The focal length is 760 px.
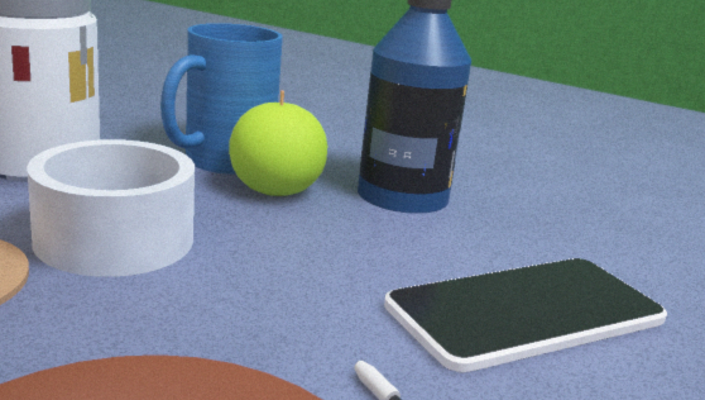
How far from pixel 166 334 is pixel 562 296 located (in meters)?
0.220

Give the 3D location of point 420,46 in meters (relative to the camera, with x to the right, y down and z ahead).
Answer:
(0.045, -0.102, 0.508)

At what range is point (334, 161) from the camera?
63.2cm

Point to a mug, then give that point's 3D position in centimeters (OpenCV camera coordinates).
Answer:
(220,87), at (-9.6, -8.2, 55.5)

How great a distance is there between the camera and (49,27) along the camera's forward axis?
491 mm

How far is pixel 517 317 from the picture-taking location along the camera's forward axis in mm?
407

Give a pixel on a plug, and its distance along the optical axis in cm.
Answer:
[382, 389], 33.7 cm

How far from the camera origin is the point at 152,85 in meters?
0.793

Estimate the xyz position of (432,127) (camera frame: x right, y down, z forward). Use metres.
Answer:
(0.055, -0.050, 0.523)

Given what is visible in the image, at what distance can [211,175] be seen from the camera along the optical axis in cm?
57.5

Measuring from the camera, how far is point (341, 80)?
897 millimetres

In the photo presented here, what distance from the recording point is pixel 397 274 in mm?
457

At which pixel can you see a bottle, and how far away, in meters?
(415, 108), 0.516 meters

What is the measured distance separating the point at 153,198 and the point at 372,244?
0.482 ft

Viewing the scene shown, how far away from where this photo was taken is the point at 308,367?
35.9 cm

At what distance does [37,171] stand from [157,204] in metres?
0.071
